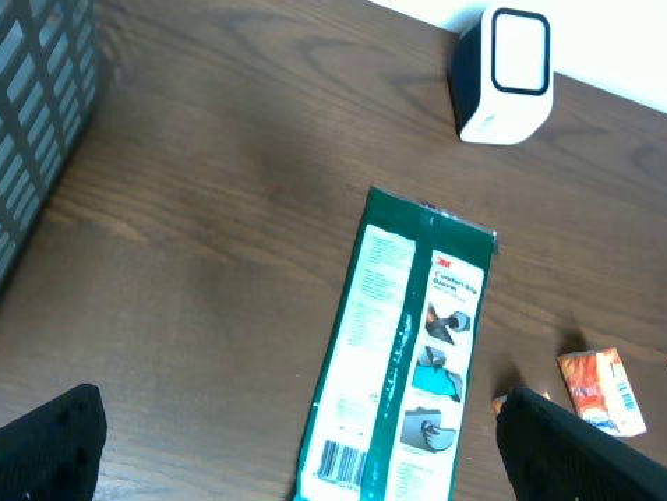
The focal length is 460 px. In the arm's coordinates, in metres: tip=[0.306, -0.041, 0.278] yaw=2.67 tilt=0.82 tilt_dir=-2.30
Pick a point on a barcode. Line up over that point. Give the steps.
Barcode: at (338, 462)
Going straight down, the gripper lands at: (197, 405)
Offset right in the image: about 0.113 m
Offset up in the image: about -0.042 m
Image right, in the arm's axes = (cos(yaw), sin(yaw)) = (cos(2.67), sin(2.67)) = (-0.891, 0.454)
Image up, in the arm's axes = (-sin(yaw), cos(yaw)) = (-0.454, -0.891)
Move = offset right * image right + offset up * image up = 0.113 * (-0.891, 0.454) + (-0.042) * (-0.454, -0.891) = (-0.082, 0.089) m
Target = tip + move = (0.306, -0.041) + (-0.082, 0.089) = (0.224, 0.048) m
Distance to move = sqrt((-0.082)^2 + 0.089^2) = 0.121 m
Lined up before moving (within 0.02 m)? 0.121 >= 0.02, so no
